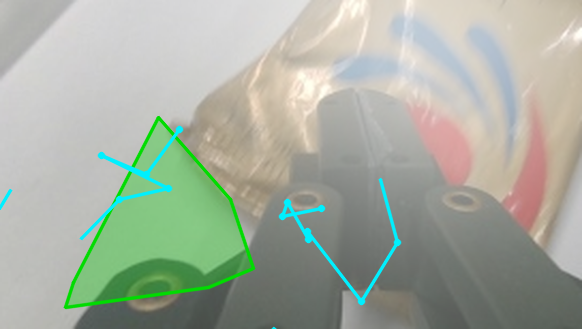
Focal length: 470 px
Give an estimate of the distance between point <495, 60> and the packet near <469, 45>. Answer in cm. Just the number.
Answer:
0.8
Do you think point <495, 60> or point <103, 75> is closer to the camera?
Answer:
point <495, 60>
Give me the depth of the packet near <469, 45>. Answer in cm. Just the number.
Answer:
12.8
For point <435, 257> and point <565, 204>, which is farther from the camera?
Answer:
point <565, 204>
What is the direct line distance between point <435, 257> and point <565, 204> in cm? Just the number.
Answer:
7.1
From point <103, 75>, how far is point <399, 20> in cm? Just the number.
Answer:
9.4
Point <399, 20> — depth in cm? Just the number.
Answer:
12.7
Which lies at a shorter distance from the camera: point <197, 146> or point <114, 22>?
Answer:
point <197, 146>
